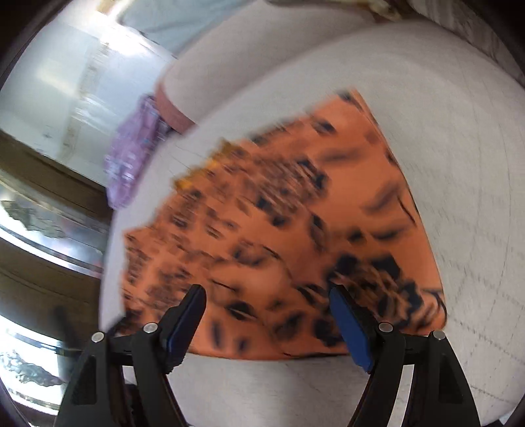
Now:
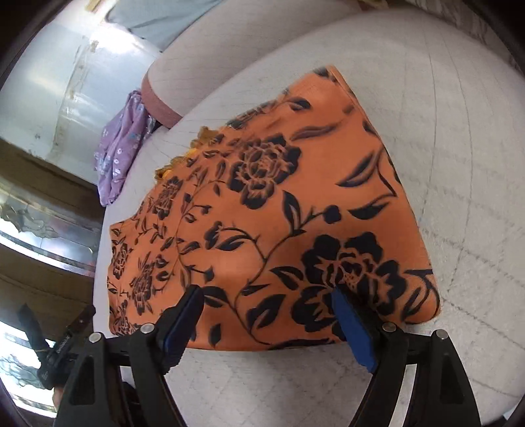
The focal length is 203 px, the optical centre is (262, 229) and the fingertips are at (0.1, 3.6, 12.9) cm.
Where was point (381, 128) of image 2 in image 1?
[400, 156]
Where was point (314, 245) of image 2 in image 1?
[337, 265]
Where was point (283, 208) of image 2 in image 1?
[309, 229]
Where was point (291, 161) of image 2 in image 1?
[316, 183]
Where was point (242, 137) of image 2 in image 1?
[266, 155]
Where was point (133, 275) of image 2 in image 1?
[150, 283]
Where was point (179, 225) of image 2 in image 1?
[202, 239]
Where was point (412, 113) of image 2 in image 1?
[427, 140]
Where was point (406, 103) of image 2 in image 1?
[422, 129]
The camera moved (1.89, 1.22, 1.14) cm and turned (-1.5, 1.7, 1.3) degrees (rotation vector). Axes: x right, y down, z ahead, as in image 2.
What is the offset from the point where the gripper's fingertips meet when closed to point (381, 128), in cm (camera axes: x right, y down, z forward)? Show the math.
Same point in image 1: (400, 156)
Lens distortion: too large to triangulate
Depth ≈ 14.2 cm
Right of the camera ≈ 10.6 cm
Down from the camera ≈ -9.0 cm
Offset = (right, down, depth) - fingertips = (10.6, -9.0, 14.2) - (0.1, 3.6, 12.9) = (10.5, -12.6, 1.3) cm
Between the fingers? no
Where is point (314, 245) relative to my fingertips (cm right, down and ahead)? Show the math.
Same point in image 1: (337, 265)
Lens distortion: too large to triangulate
Depth ≈ 12.5 cm
Right of the camera ≈ 3.3 cm
Down from the camera ≈ 1.1 cm
Offset = (right, down, depth) - fingertips = (3.3, 1.1, 12.5) - (0.1, 3.6, 12.9) = (3.2, -2.5, -0.4) cm
Between the fingers? no
